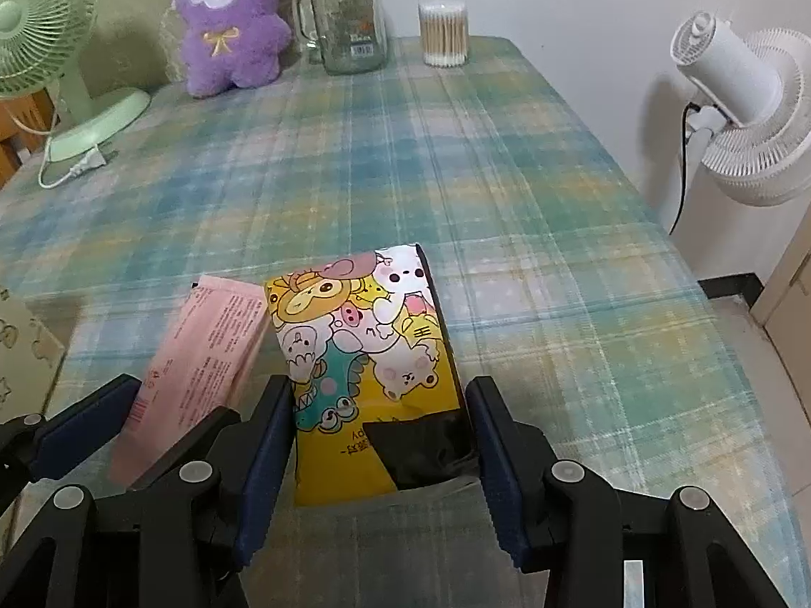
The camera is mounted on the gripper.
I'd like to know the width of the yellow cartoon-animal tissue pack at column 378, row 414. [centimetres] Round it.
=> 4
